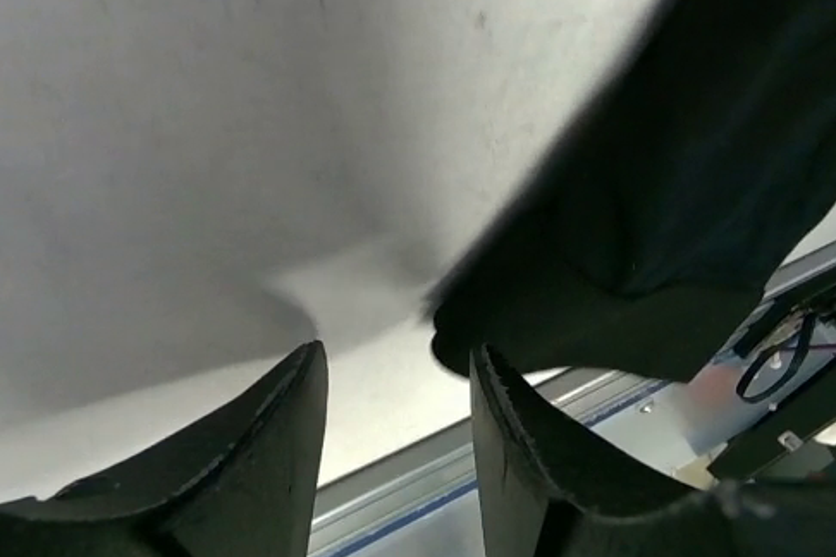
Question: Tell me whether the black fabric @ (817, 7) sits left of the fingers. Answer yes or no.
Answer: no

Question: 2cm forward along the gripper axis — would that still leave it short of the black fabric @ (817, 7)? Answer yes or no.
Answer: yes

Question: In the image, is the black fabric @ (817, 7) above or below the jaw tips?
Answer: above

